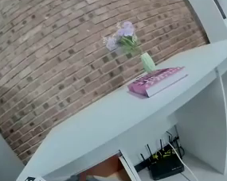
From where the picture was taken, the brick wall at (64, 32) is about 88.2 centimeters away.
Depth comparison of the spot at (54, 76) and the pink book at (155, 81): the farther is the spot at (54, 76).
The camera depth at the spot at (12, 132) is 73.0 centimeters.
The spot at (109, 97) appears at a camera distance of 83.0 centimeters.
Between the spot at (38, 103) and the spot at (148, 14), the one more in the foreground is the spot at (38, 103).
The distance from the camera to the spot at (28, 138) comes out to 77.4 centimeters.
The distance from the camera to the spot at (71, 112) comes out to 88.8 centimeters.
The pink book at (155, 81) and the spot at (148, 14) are 98.9 centimeters apart.
